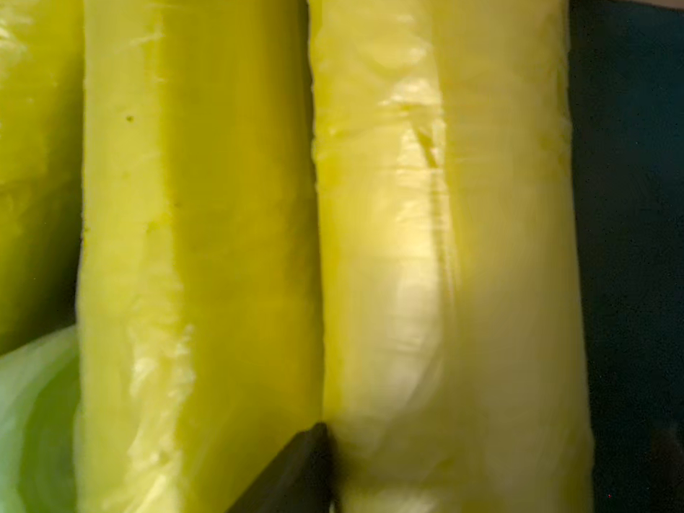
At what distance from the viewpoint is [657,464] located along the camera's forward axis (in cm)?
8.3

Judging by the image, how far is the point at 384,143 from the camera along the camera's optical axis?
0.086m

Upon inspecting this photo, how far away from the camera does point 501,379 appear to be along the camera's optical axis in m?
0.081

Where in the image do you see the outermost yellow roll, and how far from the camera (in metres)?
(441,134), 0.081 metres

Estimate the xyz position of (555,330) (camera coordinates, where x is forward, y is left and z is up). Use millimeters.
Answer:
(82, -38, -13)

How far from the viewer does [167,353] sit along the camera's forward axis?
0.334 ft

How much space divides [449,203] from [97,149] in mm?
74

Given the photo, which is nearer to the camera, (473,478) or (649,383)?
(473,478)

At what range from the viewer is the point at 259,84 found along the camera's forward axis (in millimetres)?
108

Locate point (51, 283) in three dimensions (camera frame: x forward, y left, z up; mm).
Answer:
(164, 77, -5)

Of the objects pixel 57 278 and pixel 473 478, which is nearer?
pixel 473 478

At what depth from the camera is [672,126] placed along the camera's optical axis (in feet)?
0.322

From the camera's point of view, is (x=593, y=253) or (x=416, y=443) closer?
(x=416, y=443)

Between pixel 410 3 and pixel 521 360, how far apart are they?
61 millimetres

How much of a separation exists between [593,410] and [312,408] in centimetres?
6.5

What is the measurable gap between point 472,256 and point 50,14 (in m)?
0.123

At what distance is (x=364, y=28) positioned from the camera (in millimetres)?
87

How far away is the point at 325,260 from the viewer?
3.98 inches
